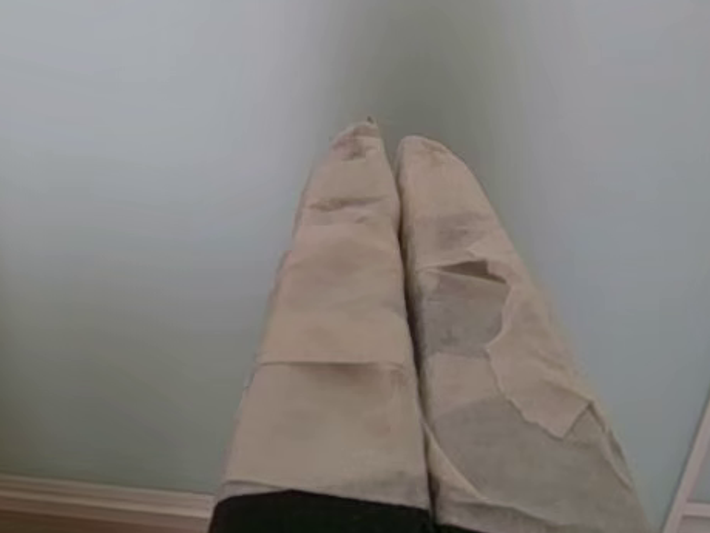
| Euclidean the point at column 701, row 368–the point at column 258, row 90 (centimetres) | 40.3 |
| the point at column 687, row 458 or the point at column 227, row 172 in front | point at column 227, row 172 |
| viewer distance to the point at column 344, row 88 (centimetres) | 63.8 |
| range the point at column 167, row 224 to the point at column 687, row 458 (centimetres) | 46.8 |
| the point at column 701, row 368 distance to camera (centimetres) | 77.9 |
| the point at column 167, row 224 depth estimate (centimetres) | 71.4 |
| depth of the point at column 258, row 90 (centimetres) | 64.0 |
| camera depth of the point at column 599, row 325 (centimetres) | 75.7 |
